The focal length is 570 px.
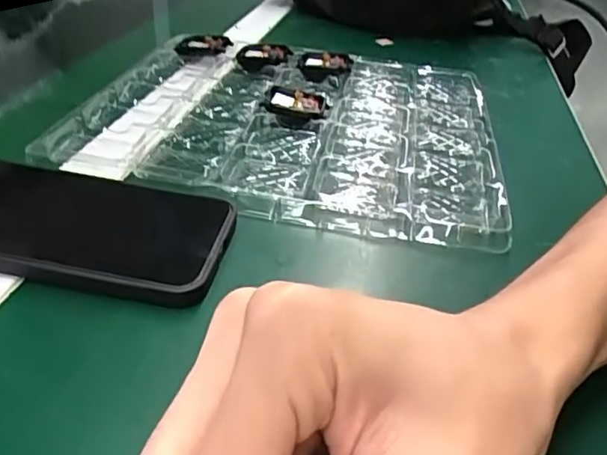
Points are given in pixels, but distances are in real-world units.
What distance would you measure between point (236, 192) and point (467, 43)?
0.410 meters

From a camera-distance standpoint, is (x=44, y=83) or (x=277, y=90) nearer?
(x=277, y=90)

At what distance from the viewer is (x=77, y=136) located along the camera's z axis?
14.70 inches

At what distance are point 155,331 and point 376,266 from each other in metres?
0.114

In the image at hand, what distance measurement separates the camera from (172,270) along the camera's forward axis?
255mm

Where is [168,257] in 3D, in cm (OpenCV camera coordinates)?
(-6.3, 1.4, 26.5)

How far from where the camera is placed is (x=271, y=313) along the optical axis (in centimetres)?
13.6

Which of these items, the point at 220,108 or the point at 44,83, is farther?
the point at 44,83

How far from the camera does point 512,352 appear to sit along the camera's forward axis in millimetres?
165

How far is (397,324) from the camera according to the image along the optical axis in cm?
14.9

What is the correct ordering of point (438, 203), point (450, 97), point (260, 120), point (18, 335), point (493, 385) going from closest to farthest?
point (493, 385) < point (18, 335) < point (438, 203) < point (260, 120) < point (450, 97)

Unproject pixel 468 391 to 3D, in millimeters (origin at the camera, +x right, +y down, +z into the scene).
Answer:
(41, 41, 141)

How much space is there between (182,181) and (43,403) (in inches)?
5.96

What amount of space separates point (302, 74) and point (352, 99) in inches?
2.53

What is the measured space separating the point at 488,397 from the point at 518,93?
0.423 m

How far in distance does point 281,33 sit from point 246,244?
20.01 inches

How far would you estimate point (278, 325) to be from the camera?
0.439 ft

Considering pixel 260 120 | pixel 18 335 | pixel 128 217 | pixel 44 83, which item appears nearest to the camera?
pixel 18 335

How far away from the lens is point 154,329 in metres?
0.240

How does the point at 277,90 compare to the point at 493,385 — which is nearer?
the point at 493,385

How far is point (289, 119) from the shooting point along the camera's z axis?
407 millimetres

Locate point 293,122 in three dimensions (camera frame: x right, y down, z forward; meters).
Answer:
(-0.007, -0.075, 0.404)

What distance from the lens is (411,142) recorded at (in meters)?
0.394
